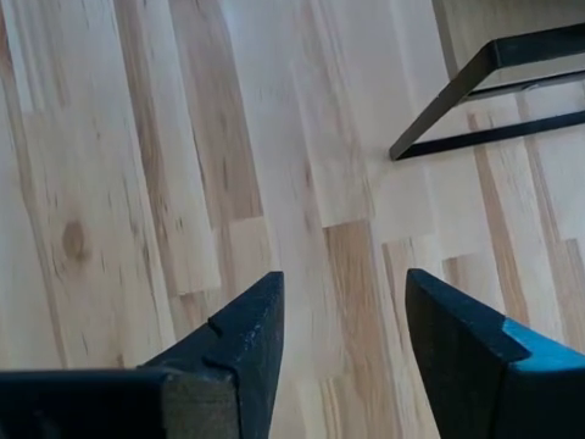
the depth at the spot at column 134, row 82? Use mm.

roughly 325 millimeters

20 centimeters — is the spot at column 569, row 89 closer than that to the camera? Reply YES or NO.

NO

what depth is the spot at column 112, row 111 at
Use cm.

roughly 32 centimeters

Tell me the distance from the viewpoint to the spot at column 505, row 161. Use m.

roughly 0.32 meters

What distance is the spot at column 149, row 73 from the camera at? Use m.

roughly 0.32 meters

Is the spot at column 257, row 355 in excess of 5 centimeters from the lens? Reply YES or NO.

YES

